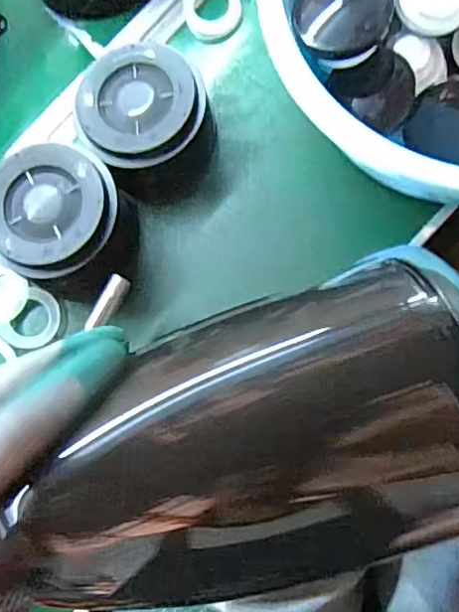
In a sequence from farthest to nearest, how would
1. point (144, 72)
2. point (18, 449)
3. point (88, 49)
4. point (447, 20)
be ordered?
point (88, 49) → point (144, 72) → point (447, 20) → point (18, 449)

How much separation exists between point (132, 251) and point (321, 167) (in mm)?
207

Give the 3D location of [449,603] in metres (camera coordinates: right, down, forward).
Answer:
(0.164, 0.222, 0.408)

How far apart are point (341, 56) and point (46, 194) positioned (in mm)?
280

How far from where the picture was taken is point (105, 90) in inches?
21.38

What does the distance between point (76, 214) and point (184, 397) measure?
0.972 ft

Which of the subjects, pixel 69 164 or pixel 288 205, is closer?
pixel 69 164

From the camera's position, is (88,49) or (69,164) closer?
(69,164)

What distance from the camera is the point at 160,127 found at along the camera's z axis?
531 mm

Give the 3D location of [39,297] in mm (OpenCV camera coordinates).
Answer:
(-188, -7, 569)

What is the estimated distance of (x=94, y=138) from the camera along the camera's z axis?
1.739 feet

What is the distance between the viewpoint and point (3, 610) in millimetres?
262

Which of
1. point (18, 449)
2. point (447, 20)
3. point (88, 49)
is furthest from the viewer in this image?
point (88, 49)

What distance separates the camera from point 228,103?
599 mm

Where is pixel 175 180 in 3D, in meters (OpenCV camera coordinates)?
(-0.054, -0.123, 0.583)

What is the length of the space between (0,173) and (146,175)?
0.133 metres

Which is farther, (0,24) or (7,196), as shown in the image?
(0,24)

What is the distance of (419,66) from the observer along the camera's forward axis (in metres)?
0.529

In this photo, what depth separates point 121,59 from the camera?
0.547 metres

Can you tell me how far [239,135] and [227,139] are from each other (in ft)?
0.045

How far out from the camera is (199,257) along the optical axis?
0.573 meters

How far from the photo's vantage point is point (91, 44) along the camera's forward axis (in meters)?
0.632

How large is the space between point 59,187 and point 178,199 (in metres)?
0.121
